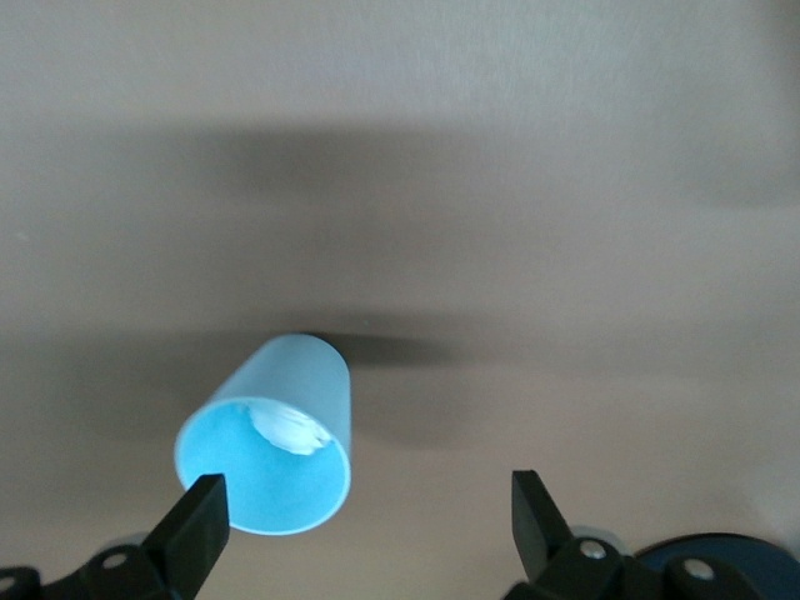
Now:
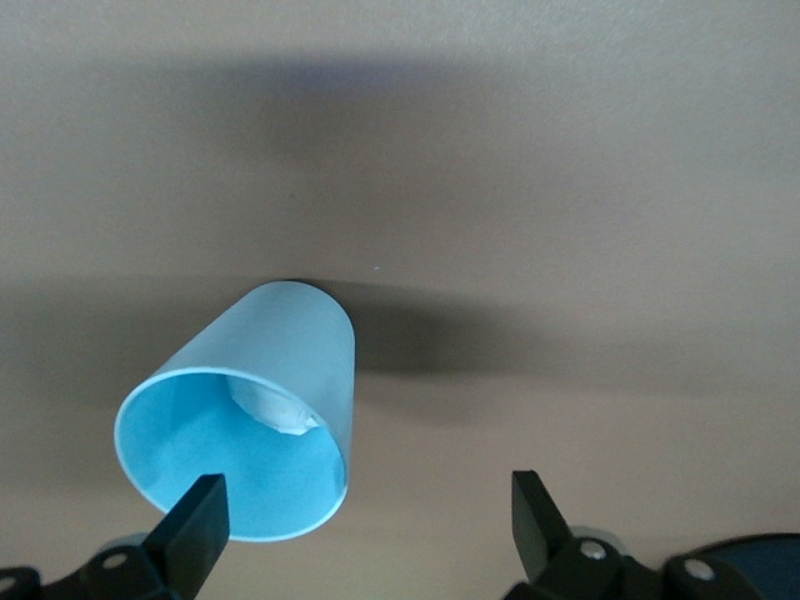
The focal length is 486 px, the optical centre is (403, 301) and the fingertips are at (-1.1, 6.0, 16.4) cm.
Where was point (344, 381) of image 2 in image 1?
[344, 410]
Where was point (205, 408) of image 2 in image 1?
[233, 437]
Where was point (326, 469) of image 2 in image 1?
[333, 477]
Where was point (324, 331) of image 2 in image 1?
[326, 371]
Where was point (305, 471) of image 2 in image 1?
[315, 480]
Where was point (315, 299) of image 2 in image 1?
[319, 347]
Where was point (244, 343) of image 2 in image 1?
[261, 378]
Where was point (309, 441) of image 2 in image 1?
[317, 458]
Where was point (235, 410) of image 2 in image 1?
[257, 438]
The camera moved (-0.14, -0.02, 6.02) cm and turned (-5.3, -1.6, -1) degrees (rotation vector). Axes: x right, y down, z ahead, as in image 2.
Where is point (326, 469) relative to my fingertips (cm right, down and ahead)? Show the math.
In image 1: (333, 477)
Lens distortion: small
With the camera's turn undone = (333, 477) rotated by (5.3, 1.6, 1) degrees = (346, 426)
Disparity in y = 426 - 469 = -43 px
Pixels from centre = 426 - 301 = 125 px
Depth = (focal length * move down - pixels from centre * move ahead) / disparity = (486 * (-0.02) - 125 * 6.02) / (-43) = (-9.72 - 752.5) / (-43) = -762.22 / (-43) = 17.7 cm
Right of the camera = (x - centre x) * depth / focal length = (326 - 403) * 17.7 / 486 = -2.8 cm
Down from the camera = (y - centre y) * depth / focal length = (469 - 301) * 17.7 / 486 = 6.1 cm
From the fingertips = (right, down, depth) - fingertips = (-2.8, 6.1, 17.7) - (-1.1, 6.0, 16.4) = (-1.7, 0.1, 1.3) cm
Between the fingers? maybe
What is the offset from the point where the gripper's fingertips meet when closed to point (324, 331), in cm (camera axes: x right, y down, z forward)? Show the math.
In image 1: (326, 371)
Lens distortion: small
With the camera's turn undone = (326, 371) rotated by (5.3, 1.6, 1) degrees = (340, 324)
Disparity in x = 340 - 324 = 16 px
Pixels from centre = 340 - 403 = -63 px
Depth = (focal length * move right - pixels from centre * move ahead) / disparity = (486 * (-0.14) - (-63) * 6.02) / 16 = (-68.04 - (-379.26)) / 16 = 311.22 / 16 = 19.5 cm
Right of the camera = (x - centre x) * depth / focal length = (324 - 403) * 19.5 / 486 = -3.2 cm
Down from the camera = (y - centre y) * depth / focal length = (331 - 301) * 19.5 / 486 = 1.2 cm
From the fingertips = (right, down, depth) - fingertips = (-3.2, 1.2, 19.5) - (-1.1, 6.0, 16.4) = (-2.1, -4.8, 3.1) cm
Between the fingers? no
